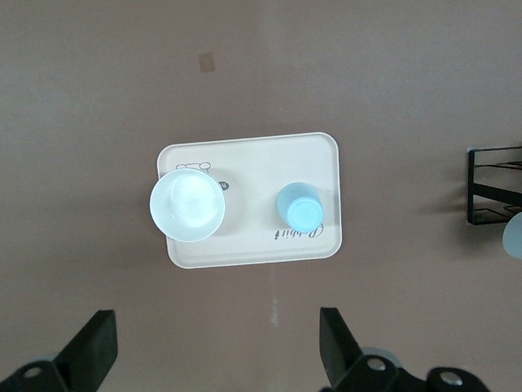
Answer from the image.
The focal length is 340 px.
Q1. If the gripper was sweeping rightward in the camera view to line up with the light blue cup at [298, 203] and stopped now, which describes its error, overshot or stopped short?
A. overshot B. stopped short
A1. B

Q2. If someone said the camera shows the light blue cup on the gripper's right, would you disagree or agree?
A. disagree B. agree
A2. B

